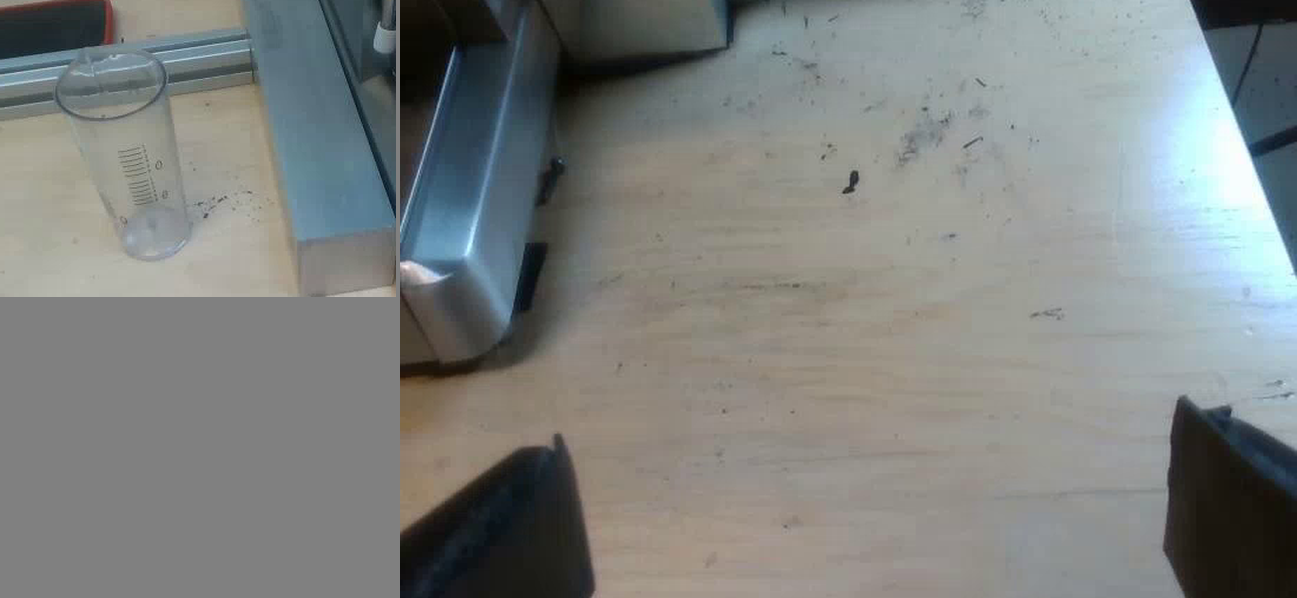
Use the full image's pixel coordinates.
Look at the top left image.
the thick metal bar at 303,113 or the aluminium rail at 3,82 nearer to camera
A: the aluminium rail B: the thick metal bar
B
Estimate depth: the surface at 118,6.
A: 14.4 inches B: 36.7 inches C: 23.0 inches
C
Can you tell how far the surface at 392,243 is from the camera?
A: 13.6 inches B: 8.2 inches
A
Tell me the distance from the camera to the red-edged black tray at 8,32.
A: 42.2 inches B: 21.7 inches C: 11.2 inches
B
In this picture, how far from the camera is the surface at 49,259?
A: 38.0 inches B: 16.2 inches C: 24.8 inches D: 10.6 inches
B
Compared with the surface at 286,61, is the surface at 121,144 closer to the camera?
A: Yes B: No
A
